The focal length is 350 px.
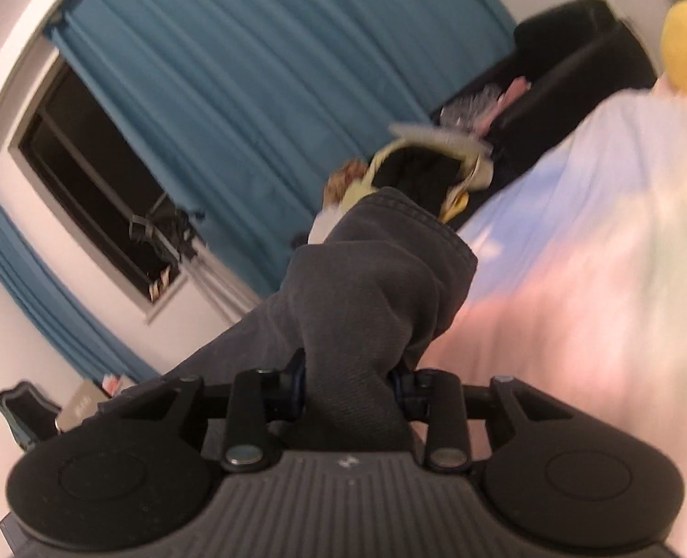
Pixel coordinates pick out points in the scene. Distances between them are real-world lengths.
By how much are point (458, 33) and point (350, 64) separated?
52.7cm

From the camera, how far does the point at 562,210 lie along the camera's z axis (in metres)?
0.351

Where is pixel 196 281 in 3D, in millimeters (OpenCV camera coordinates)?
(-587, 10, 1296)

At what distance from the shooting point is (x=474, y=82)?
1270 mm

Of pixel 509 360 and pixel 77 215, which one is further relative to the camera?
pixel 77 215

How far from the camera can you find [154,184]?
1546 millimetres

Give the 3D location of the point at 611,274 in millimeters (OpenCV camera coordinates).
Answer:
(245, -3, 248)

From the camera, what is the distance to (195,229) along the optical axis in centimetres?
131.4

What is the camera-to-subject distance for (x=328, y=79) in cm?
128.8

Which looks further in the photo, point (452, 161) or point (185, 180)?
point (185, 180)

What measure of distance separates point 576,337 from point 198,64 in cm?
160.1

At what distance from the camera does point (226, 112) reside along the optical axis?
1.309 metres

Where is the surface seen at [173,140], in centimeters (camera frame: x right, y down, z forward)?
(-74.2, -59.5, 128.8)

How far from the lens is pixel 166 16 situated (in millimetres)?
1056

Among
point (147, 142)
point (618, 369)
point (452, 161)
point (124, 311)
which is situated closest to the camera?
point (618, 369)

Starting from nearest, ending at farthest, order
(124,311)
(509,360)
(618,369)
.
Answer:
1. (618,369)
2. (509,360)
3. (124,311)

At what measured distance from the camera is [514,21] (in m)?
1.161

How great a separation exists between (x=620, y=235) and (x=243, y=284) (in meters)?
1.242

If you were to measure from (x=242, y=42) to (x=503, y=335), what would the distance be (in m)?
1.484

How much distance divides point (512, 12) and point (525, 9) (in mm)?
105

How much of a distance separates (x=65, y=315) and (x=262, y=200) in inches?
59.16

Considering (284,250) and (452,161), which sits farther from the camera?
(284,250)

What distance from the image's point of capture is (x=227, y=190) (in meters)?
1.423
